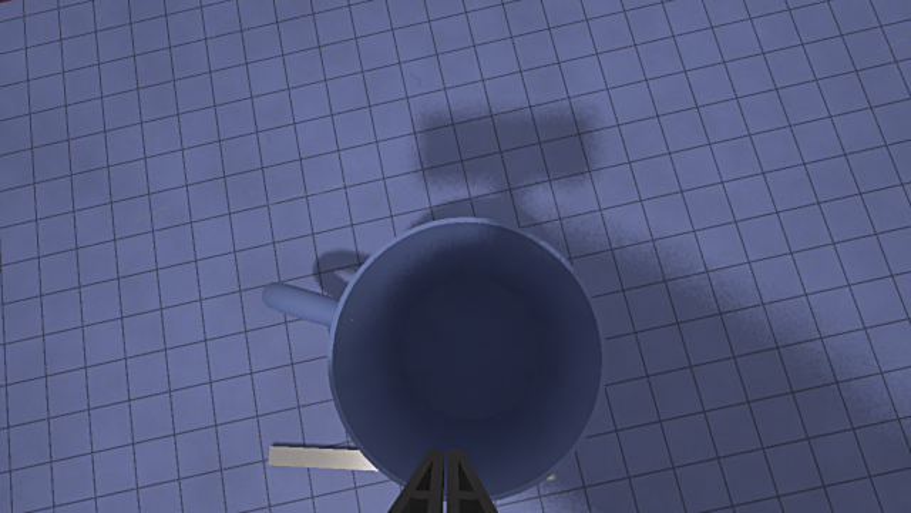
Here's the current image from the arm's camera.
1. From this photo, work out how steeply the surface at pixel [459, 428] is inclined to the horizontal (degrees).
84
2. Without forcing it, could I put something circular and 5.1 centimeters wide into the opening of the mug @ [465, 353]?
Yes.
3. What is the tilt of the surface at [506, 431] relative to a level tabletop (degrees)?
84
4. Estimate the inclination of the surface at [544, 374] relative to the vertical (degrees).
7
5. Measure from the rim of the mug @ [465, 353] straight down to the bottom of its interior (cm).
8.9
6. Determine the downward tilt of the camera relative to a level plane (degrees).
80
